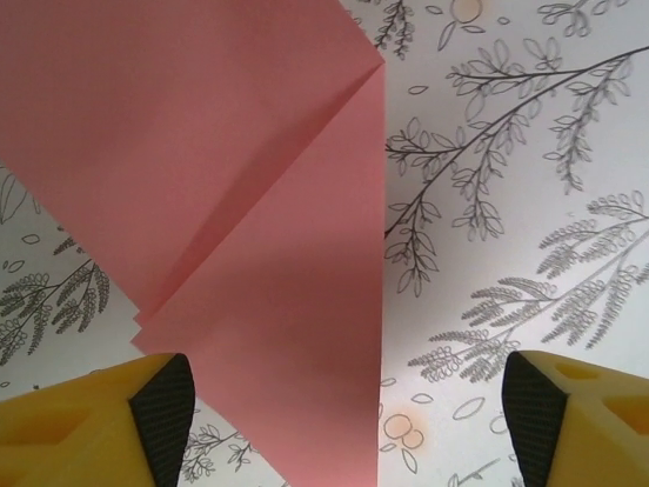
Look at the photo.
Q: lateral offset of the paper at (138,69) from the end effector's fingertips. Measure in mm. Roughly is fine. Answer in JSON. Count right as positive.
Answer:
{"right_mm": -57}
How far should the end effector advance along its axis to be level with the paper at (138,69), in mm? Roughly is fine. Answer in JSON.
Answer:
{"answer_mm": 59}
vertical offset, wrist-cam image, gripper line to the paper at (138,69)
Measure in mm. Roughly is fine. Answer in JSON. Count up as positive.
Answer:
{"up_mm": 51}
